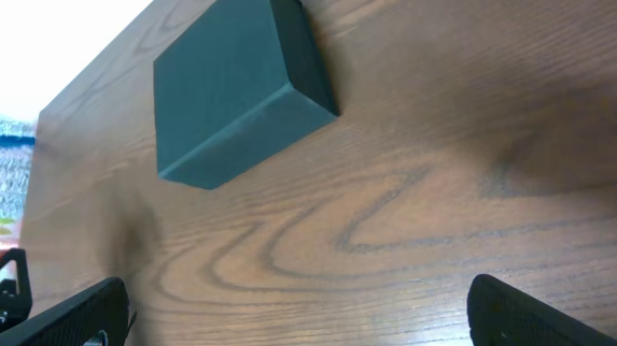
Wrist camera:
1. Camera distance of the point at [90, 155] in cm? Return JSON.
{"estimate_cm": 70.6}
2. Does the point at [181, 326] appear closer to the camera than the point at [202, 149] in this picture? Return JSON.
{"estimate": false}
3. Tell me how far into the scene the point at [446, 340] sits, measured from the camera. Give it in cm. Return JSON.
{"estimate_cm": 26.9}
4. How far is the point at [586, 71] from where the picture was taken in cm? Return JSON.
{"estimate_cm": 25.9}
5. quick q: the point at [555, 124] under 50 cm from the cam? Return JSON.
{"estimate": true}
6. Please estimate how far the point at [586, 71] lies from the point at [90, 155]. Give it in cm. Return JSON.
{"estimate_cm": 79.3}
